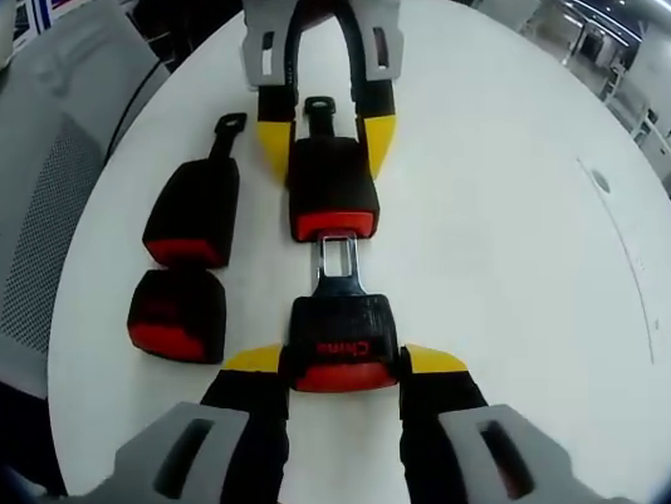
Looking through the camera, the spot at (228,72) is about 28.2cm away.
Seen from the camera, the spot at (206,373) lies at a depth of 12.6cm.
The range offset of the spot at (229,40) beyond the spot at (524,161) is 12.2cm.
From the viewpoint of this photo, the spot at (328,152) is 16.4cm away.
